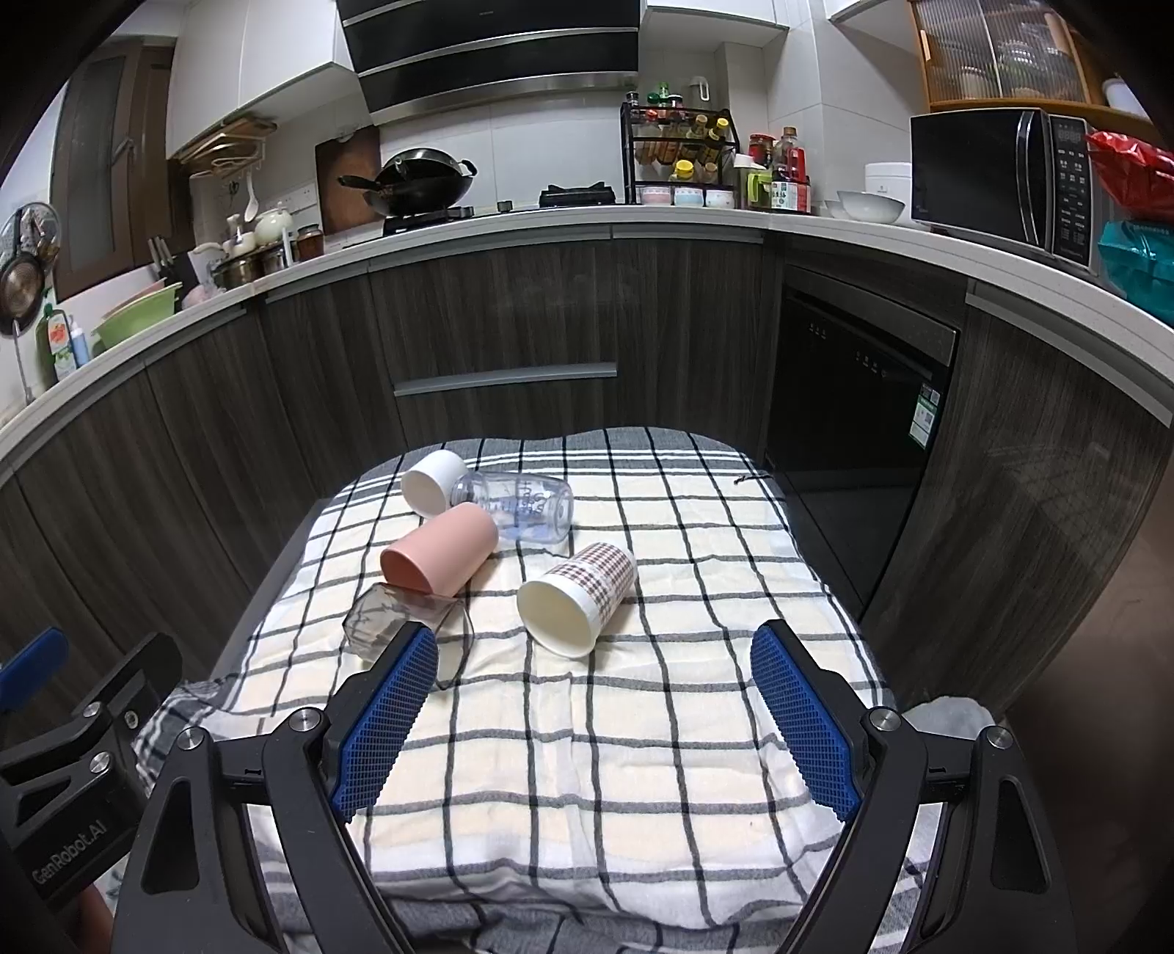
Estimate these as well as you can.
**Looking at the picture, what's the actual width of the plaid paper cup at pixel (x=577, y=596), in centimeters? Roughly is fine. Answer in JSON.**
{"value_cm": 6}

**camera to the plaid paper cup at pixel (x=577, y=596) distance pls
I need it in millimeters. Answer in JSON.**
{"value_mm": 323}

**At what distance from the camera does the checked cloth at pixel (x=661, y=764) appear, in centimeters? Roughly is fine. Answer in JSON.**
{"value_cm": 27}

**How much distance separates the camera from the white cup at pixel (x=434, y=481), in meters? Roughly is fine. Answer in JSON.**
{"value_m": 0.49}

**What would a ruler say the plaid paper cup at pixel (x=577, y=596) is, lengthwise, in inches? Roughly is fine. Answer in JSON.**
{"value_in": 4}

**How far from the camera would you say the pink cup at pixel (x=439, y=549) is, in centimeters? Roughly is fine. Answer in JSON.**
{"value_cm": 38}

